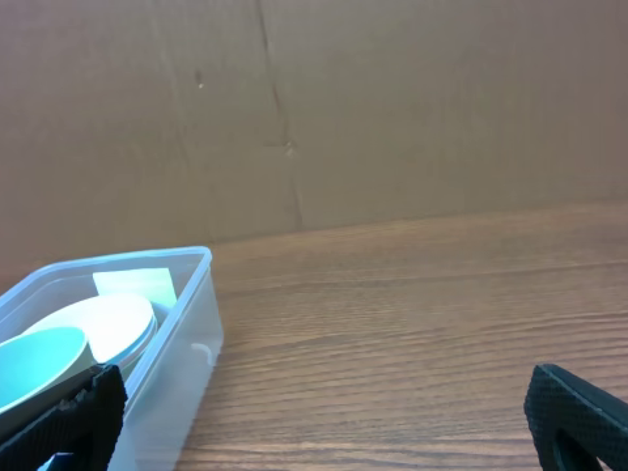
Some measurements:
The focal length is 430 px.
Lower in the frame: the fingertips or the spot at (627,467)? the spot at (627,467)
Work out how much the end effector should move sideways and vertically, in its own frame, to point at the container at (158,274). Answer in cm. left by 16.0 cm and down by 13.8 cm
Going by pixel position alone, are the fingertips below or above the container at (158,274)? below
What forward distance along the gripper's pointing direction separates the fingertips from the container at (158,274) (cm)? around 29.0 cm
